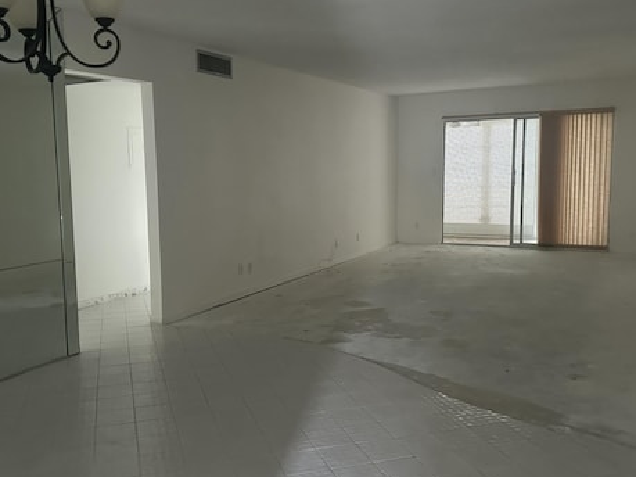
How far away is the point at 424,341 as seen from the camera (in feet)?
15.3

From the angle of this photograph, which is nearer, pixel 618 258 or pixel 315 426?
pixel 315 426

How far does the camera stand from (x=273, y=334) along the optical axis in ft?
16.1

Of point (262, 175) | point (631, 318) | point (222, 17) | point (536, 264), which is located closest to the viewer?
point (222, 17)

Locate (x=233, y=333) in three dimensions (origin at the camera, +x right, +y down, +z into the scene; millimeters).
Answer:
(-694, 778, 4953)

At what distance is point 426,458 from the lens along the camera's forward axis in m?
2.78

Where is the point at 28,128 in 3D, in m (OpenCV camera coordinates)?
(-1.92, -0.73, 3.94)

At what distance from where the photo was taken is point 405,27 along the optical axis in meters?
5.03

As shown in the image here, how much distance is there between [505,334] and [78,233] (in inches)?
158

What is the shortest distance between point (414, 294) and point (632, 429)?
10.9 ft

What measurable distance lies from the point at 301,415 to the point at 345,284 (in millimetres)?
3778

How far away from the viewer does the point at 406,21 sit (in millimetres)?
4833

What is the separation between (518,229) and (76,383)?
8798 mm

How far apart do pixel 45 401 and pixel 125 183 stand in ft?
10.9

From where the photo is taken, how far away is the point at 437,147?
33.4 feet

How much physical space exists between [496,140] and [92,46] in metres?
8.94

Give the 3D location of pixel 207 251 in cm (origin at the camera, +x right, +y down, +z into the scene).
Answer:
(-107, 13, 582)

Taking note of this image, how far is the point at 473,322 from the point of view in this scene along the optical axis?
5.24 metres

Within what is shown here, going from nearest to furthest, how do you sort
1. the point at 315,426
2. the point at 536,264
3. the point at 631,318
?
the point at 315,426 → the point at 631,318 → the point at 536,264

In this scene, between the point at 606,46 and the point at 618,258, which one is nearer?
the point at 606,46

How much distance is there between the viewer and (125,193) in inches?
251

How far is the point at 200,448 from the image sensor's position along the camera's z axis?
2.86m

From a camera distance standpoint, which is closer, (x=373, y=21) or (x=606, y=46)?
(x=373, y=21)
